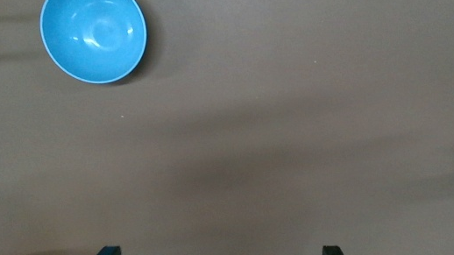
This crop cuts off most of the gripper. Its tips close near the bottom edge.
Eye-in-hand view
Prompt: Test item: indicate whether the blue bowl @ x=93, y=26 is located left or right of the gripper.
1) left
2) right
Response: 1

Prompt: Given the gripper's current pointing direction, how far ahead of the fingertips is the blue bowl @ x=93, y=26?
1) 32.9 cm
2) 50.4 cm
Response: 1

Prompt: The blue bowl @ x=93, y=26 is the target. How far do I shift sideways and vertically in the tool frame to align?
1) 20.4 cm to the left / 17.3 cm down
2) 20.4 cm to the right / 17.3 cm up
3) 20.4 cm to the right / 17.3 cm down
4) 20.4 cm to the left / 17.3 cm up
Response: 4

